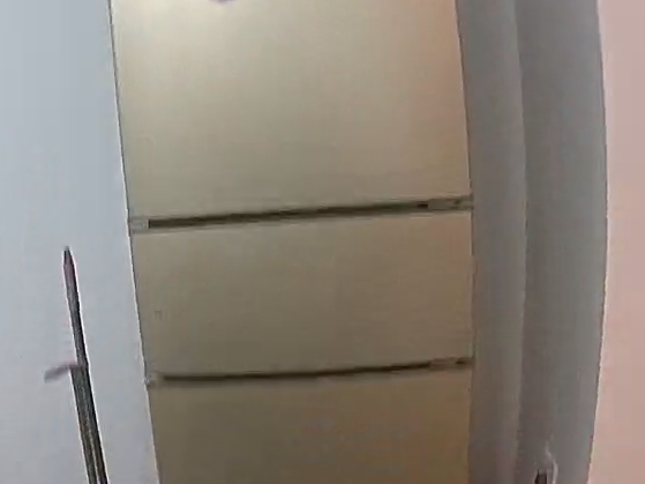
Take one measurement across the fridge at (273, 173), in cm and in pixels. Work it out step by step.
Actual size ≈ 52.0 cm
Edge pixels: (126, 186), (468, 158)
Apparent size = √((468 - 126)² + (186 - 158)²) = 343 px
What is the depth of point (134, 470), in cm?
174.8
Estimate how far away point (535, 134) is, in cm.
138.8
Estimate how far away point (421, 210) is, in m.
1.032
